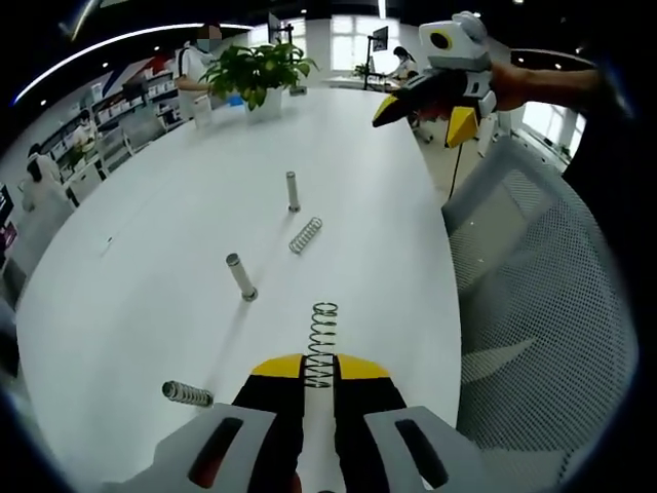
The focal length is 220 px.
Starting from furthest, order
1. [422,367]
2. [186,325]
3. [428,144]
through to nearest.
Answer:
[428,144] > [186,325] > [422,367]

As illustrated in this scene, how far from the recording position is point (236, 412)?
5.2 centimetres

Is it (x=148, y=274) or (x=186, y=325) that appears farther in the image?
(x=148, y=274)

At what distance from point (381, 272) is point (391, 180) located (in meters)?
0.208

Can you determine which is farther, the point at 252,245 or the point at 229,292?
the point at 252,245

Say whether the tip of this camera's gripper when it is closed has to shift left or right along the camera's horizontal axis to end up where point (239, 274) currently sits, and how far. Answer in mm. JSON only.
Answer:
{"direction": "left", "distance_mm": 76}

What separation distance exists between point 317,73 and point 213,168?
5332mm

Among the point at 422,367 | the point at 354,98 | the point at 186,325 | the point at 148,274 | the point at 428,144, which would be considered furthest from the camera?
the point at 428,144

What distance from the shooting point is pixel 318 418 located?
138mm

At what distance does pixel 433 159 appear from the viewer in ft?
7.319

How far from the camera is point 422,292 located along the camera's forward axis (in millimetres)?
213

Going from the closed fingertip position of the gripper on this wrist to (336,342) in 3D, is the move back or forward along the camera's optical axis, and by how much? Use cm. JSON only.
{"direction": "forward", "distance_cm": 6.6}

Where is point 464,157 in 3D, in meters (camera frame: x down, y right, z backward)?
(-1.410, 2.024, -2.395)

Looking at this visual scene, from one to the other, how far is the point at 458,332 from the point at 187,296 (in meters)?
0.295

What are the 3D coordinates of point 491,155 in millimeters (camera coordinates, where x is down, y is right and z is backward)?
(-144, 241, -217)

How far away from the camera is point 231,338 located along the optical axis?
183mm

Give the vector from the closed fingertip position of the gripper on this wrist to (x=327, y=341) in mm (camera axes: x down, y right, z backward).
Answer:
(17, 1, -67)

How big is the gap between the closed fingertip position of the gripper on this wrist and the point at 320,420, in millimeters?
75

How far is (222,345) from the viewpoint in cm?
17.7

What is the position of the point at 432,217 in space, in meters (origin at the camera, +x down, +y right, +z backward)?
(-0.058, 0.164, -0.293)

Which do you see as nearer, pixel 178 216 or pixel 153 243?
pixel 153 243

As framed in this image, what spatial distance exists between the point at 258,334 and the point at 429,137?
352.8 centimetres

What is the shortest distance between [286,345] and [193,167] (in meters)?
0.480

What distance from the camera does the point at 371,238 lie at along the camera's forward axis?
10.40 inches

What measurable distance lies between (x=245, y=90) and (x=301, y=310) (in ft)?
2.302

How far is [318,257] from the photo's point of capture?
0.245m

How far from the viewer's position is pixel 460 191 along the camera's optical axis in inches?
11.04
